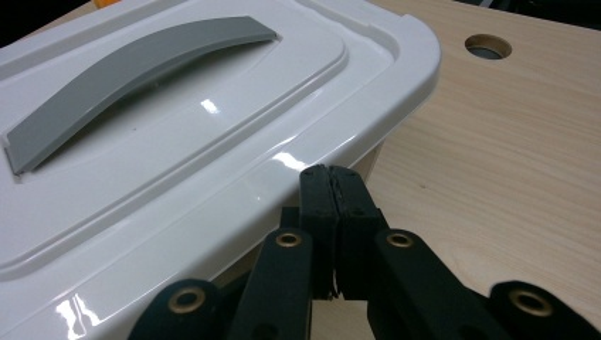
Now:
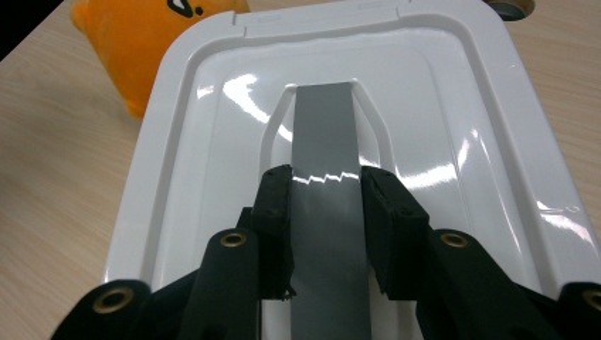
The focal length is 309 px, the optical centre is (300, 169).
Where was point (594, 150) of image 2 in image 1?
[564, 170]
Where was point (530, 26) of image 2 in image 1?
[507, 65]
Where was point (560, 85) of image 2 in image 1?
[533, 113]
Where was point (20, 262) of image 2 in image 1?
out of view
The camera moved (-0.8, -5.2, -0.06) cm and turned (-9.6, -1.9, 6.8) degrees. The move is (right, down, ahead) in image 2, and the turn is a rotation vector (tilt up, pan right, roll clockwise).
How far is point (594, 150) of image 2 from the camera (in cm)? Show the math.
Same point in image 1: (564, 170)
Lens distortion: small
Corrected for the turn = (564, 170) rotated by (9.6, 1.9, -6.8) degrees = (584, 83)
Shift in y = 83 - 150 = -67 px
Pixels from centre = 83 - 169 = -86 px
Depth = (focal length * move down - pixels from centre * move ahead) / shift = (309 * (-5.2) - (-86) * (-0.06)) / (-67) = (-1606.8 - 5.16) / (-67) = -1611.96 / (-67) = 24.1 cm
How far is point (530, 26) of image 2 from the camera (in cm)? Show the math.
Same point in image 1: (507, 65)
Lens distortion: small
Corrected for the turn = (507, 65) rotated by (9.6, 1.9, -6.8) degrees = (522, -28)
Shift in y = -28 - 26 = -54 px
Pixels from centre = -28 - 169 = -197 px
Depth = (focal length * move down - pixels from centre * move ahead) / shift = (309 * (-5.2) - (-197) * (-0.06)) / (-54) = (-1606.8 - 11.82) / (-54) = -1618.62 / (-54) = 30.0 cm
